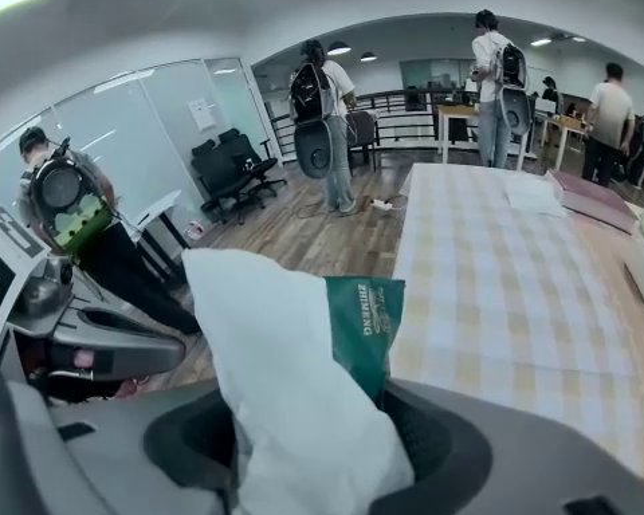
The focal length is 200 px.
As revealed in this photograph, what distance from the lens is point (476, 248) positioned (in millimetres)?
300

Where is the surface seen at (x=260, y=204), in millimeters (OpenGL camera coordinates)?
(-791, 700, -2569)

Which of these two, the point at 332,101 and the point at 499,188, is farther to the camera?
the point at 332,101

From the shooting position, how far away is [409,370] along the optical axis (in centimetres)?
18.4

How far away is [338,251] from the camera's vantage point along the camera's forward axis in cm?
150.7

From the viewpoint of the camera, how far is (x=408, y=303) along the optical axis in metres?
0.251

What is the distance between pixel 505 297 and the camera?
22.2 cm

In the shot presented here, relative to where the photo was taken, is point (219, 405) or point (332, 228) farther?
point (332, 228)

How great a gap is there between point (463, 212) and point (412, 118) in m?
3.811

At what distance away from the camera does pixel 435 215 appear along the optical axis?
0.393m

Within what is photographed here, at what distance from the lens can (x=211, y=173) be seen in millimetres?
2372

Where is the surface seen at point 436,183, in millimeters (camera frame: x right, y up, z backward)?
(312, 209, -504)

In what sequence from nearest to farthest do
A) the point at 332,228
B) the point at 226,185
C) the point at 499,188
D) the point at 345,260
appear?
the point at 499,188 → the point at 345,260 → the point at 332,228 → the point at 226,185

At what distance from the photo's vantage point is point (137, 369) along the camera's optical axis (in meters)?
0.096

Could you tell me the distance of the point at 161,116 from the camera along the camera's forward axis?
182.9cm

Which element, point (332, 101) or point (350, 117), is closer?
point (332, 101)

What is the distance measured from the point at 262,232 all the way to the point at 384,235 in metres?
1.207

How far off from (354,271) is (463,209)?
951 millimetres

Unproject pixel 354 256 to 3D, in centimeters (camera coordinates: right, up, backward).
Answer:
(23.2, 0.7, -142.1)

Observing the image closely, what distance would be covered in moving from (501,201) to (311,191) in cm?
233.5

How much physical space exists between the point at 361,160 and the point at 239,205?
193.0cm

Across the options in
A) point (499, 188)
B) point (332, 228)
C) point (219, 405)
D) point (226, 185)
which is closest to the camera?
point (219, 405)

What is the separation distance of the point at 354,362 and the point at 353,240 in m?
1.506
